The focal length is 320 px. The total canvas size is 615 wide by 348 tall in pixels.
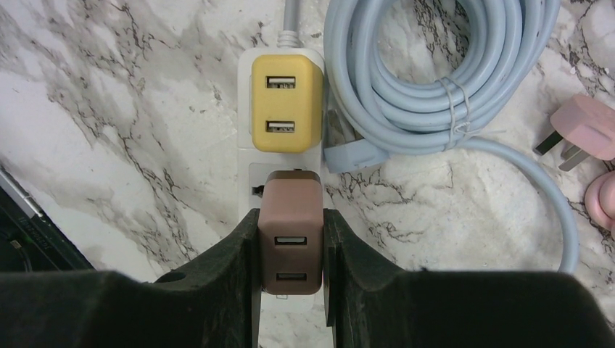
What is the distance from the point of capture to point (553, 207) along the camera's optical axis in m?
0.195

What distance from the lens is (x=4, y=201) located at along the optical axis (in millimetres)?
238

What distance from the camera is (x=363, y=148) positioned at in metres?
0.169

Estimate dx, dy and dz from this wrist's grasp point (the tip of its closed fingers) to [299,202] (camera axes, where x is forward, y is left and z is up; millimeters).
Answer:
(-27, -3, 8)

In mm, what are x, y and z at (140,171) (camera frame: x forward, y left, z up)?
(225, 122, 3)

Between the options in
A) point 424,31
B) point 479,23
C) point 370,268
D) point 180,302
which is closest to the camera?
point 180,302

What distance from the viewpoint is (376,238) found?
0.213 metres

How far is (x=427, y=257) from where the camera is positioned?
0.211 metres

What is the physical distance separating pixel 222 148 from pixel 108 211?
4.12 inches

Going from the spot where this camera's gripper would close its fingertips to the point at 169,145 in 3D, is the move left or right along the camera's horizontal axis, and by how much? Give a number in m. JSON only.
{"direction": "left", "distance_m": 0.091}

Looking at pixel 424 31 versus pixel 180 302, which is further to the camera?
pixel 424 31

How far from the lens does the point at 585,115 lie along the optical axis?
0.155m

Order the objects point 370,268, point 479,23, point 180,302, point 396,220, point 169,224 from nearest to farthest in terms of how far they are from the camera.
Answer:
point 180,302 → point 370,268 → point 479,23 → point 396,220 → point 169,224

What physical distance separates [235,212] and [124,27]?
14.4 centimetres

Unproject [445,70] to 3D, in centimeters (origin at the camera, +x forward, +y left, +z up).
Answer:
(18.7, -8.1, 6.3)

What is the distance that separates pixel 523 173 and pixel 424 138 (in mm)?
81

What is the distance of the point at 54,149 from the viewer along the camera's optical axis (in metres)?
0.231

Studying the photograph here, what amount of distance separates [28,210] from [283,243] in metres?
0.245

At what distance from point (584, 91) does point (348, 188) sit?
0.149m

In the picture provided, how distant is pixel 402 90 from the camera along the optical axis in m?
0.161

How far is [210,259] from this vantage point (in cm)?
8.5

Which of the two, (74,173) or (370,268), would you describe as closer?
(370,268)

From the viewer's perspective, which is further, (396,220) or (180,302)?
(396,220)

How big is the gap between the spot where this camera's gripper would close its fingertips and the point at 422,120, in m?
0.080

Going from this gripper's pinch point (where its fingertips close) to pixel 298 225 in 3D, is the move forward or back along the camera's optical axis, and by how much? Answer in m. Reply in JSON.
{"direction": "back", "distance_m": 0.036}

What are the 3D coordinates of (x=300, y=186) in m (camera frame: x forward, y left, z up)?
(0.133, 0.004, -0.004)

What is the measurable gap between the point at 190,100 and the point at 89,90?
76mm
